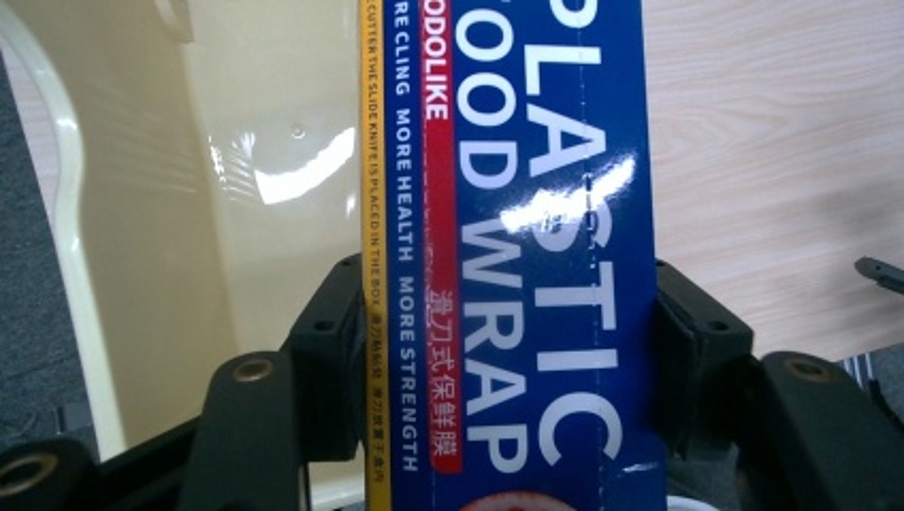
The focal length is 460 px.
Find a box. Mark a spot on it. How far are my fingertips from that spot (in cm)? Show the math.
Where the fingertips would meet: at (494, 282), depth: about 11.2 cm
Box: at (506, 207), depth: about 8.3 cm
Ahead = object depth - fingertip depth = 8.3 - 11.2 = -2.9 cm
Right of the fingertips: about -0.1 cm
Down from the fingertips: about -1.5 cm
Straight-line distance = sqrt(ahead^2 + right^2 + down^2) = sqrt((-2.9)^2 + (-0.1)^2 + (-1.5)^2) = 3.3 cm
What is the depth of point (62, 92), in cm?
19.6
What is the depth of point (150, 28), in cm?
28.8
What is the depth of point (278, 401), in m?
0.060
